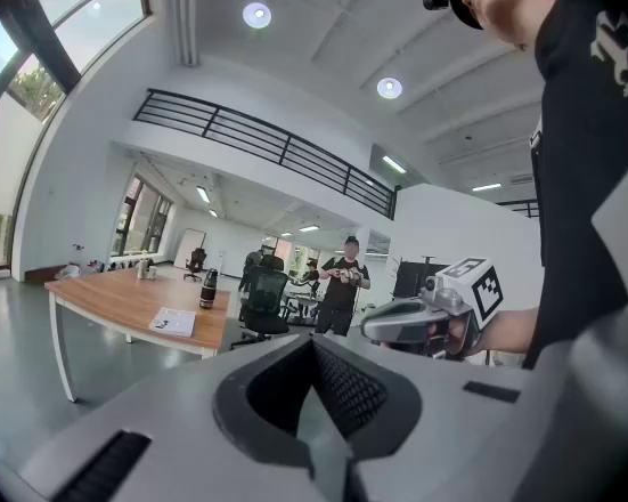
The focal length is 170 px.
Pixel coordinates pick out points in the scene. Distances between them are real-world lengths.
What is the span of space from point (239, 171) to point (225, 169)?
243mm

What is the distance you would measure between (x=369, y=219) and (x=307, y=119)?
2675 millimetres

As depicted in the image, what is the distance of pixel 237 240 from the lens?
6546 mm

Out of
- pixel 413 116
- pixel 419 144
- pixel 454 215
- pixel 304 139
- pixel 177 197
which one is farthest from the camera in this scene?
pixel 177 197

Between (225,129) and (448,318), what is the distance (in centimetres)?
373.4

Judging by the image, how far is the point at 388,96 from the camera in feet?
8.935

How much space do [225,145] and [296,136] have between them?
1429mm

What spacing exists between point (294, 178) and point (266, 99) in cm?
197.6

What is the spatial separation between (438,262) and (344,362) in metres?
3.514

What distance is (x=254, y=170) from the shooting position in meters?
2.640

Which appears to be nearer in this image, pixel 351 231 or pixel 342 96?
pixel 342 96

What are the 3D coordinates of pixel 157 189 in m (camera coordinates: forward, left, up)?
(3.876, 4.617, 1.813)

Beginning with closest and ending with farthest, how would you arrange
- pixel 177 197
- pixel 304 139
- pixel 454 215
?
pixel 454 215 → pixel 304 139 → pixel 177 197

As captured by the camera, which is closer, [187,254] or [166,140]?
[166,140]

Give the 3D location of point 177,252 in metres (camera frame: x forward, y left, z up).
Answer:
(5.469, 5.151, -0.074)

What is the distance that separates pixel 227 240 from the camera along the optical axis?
21.016 feet

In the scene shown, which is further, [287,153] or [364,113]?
[364,113]

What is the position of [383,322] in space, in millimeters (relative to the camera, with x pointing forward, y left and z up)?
(198, -86, -88)

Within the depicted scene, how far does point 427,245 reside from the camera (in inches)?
120.83

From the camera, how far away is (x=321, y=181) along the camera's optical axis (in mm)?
3425

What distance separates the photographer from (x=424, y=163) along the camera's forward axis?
4.600 metres

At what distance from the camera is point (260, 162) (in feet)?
8.769

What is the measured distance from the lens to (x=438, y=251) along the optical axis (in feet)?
9.308
